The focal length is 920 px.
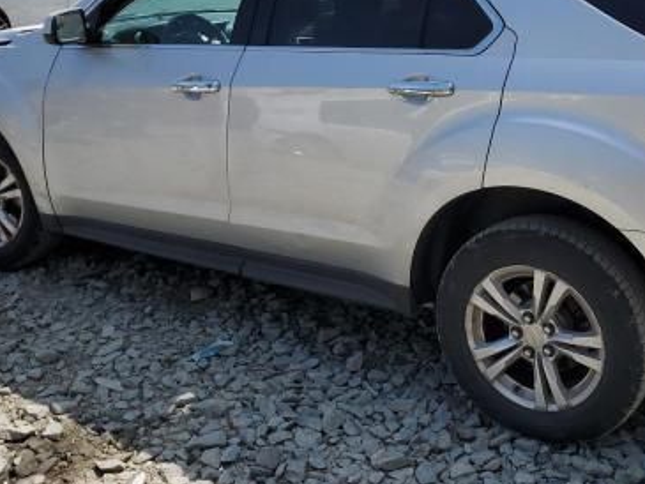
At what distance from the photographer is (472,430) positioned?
333 cm

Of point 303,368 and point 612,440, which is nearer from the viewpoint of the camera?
point 612,440

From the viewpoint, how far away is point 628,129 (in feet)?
8.97

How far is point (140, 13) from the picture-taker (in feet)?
14.0

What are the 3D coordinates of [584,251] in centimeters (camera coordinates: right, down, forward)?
(84, 3, 288)

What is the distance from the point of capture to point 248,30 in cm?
377

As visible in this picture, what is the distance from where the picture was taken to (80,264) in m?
5.09

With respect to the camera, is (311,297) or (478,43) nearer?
(478,43)

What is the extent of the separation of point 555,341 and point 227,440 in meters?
1.23

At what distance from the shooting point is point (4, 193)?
4.90 metres

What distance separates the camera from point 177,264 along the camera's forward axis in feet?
16.5

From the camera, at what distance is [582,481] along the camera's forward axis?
2976 mm

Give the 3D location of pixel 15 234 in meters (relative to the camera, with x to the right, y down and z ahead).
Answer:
(-1.56, -0.05, 4.89)

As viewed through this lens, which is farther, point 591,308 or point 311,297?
point 311,297

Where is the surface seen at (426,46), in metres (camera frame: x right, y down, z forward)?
(0.37, -0.70, 3.22)

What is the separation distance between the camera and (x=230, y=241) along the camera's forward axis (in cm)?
396

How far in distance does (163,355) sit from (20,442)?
0.74 meters

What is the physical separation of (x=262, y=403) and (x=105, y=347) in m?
0.92

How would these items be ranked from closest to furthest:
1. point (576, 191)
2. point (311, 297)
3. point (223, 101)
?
point (576, 191) → point (223, 101) → point (311, 297)

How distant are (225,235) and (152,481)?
1138 mm

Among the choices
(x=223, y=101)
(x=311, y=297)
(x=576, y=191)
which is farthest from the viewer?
(x=311, y=297)

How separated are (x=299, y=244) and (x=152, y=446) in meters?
0.93

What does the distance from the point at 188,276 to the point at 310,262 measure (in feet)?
4.29
